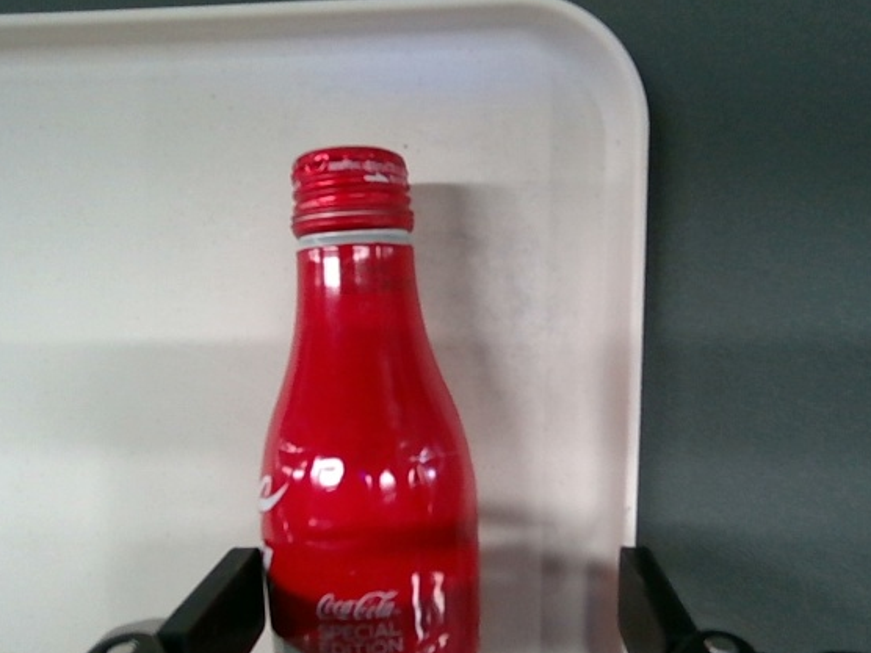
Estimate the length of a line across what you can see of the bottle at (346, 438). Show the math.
Actual size ≈ 4.5 cm
Endpoints: (267, 441), (463, 434)
Size in the image = √((463 − 267)² + (441 − 434)²) = 196 px
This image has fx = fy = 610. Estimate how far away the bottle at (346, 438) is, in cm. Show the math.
Distance from the camera = focal length × actual size / size in the image = 610 × 4.5 / 196 = 14.0 cm
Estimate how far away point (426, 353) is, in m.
0.147
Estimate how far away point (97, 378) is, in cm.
18.9
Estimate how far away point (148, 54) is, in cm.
18.1
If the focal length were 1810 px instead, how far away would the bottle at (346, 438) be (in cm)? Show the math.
Distance from the camera = focal length × actual size / size in the image = 1810 × 4.5 / 196 = 41.6 cm
